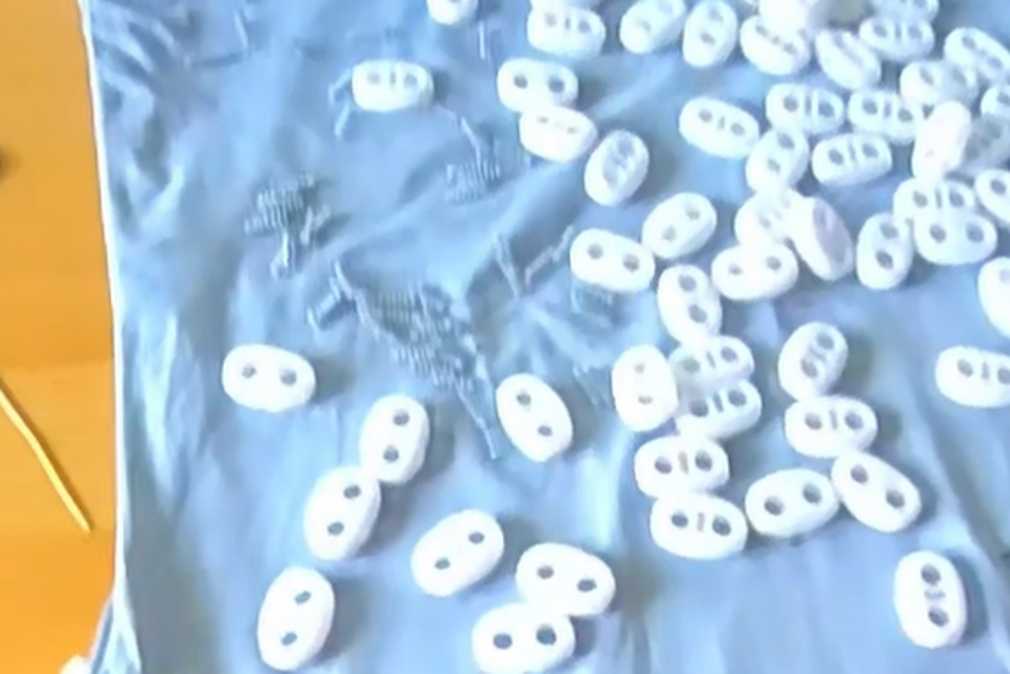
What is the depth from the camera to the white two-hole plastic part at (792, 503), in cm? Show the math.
Edge pixels: (744, 503), (840, 503)
Real span across the line of sight ≈ 2.3 cm
Span in the image = 840 - 744 = 96 px
Focal length ≈ 1280 px
Depth = focal length * real span / span in the image = 1280 * 2.3 / 96 = 30.7 cm
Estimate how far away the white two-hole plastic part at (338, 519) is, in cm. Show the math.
Edge pixels: (342, 467), (342, 560)
Real span across the line of sight ≈ 2.2 cm
Span in the image = 560 - 467 = 93 px
Depth = focal length * real span / span in the image = 1280 * 2.2 / 93 = 30.3 cm
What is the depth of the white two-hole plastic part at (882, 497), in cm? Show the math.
Edge pixels: (832, 465), (916, 520)
Real span across the line of sight ≈ 2.4 cm
Span in the image = sqrt((916 - 832)^2 + (520 - 465)^2) = 100 px
Depth = focal length * real span / span in the image = 1280 * 2.4 / 100 = 30.7 cm
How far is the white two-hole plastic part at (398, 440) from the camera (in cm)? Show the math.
Edge pixels: (394, 394), (394, 486)
Real span across the line of sight ≈ 2.2 cm
Span in the image = 486 - 394 = 92 px
Depth = focal length * real span / span in the image = 1280 * 2.2 / 92 = 30.6 cm
